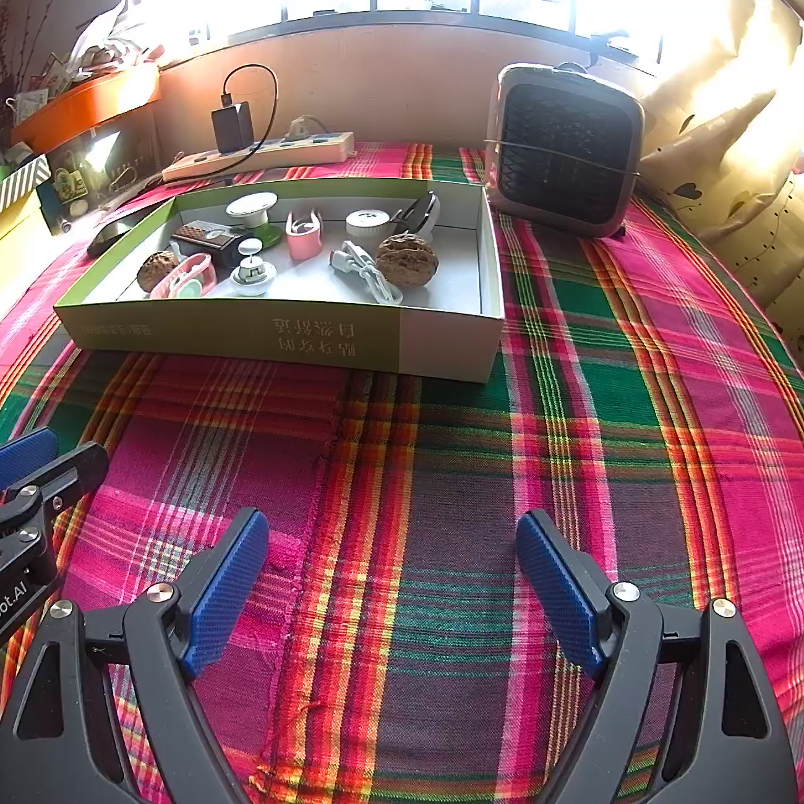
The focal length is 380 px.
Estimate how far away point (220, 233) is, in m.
0.20
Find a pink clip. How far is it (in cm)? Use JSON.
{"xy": [198, 266], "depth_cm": 18.7}
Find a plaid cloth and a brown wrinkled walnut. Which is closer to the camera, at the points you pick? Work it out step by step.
Plaid cloth: at (393, 663), depth ≈ 9.4 cm
Brown wrinkled walnut: at (404, 258), depth ≈ 17.6 cm
Comparison: 9.4 < 17.6
Closer: plaid cloth
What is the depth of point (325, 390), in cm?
15.5
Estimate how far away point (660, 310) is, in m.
0.20
